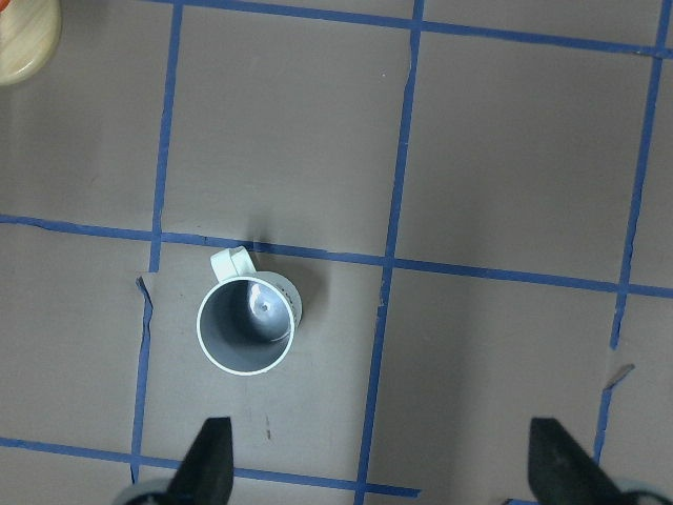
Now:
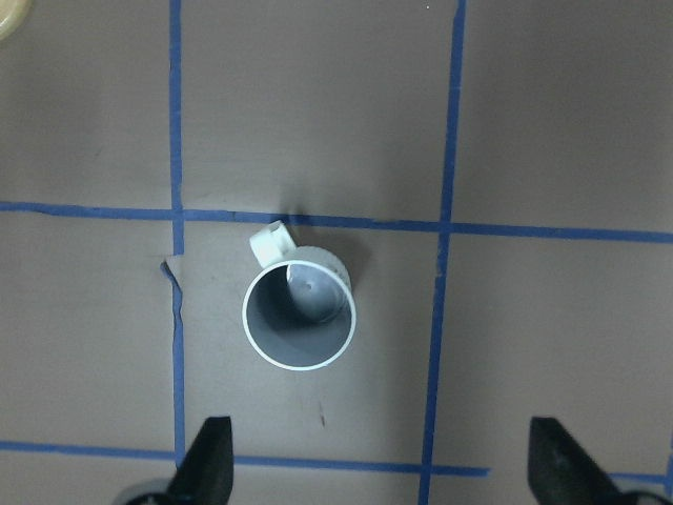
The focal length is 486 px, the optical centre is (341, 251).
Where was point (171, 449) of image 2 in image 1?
[128, 452]
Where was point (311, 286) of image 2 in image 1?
[267, 308]
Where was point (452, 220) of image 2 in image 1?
[396, 256]
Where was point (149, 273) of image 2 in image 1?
[126, 286]
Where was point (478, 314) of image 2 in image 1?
[416, 342]
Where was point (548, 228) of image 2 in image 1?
[479, 270]
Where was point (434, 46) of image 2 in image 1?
[385, 110]
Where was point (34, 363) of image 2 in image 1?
[13, 361]
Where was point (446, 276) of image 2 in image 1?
[388, 306]
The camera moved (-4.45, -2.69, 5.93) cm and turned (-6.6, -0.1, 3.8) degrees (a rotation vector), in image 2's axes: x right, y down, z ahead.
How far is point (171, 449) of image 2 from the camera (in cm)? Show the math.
Same point in image 1: (128, 452)
Lens distortion: small
Without the rotation = (128, 452) rotated by (6.6, 0.1, -3.8) degrees = (149, 402)
Parallax in y = 402 − 449 = -47 px
Pixels from centre = 402 − 251 = 151 px
Depth = (focal length × move down − pixels from centre × move ahead) / parallax = (486 × (-2.69) − 151 × 5.93) / (-47) = (-1307.34 − 895.43) / (-47) = -2202.77 / (-47) = 46.9 cm
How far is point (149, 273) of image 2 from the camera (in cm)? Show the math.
Same point in image 1: (126, 286)
Lens distortion: small
Without the rotation = (126, 286) rotated by (6.6, 0.1, -3.8) degrees = (129, 244)
Parallax in y = 244 − 273 = -29 px
Pixels from centre = 244 − 251 = -7 px
Depth = (focal length × move down − pixels from centre × move ahead) / parallax = (486 × (-2.69) − (-7) × 5.93) / (-29) = (-1307.34 − (-41.51)) / (-29) = -1265.83 / (-29) = 43.6 cm
